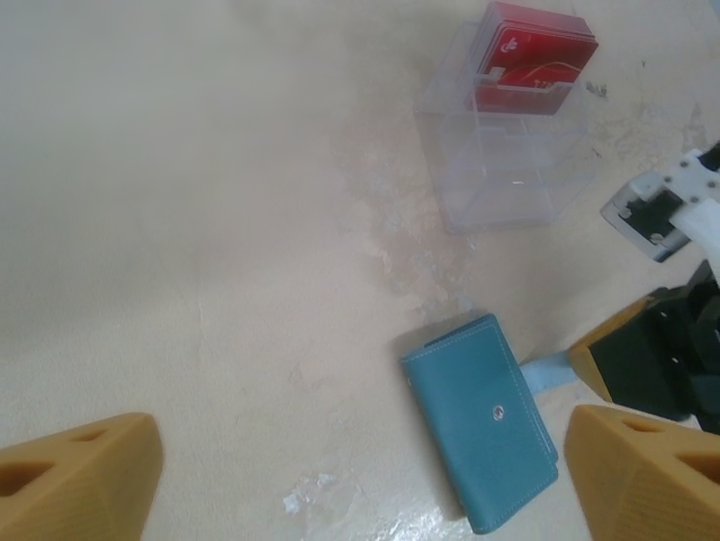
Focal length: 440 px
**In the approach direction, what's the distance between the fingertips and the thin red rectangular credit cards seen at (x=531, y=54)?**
24.0 cm.

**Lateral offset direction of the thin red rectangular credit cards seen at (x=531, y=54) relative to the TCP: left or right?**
Looks like right.

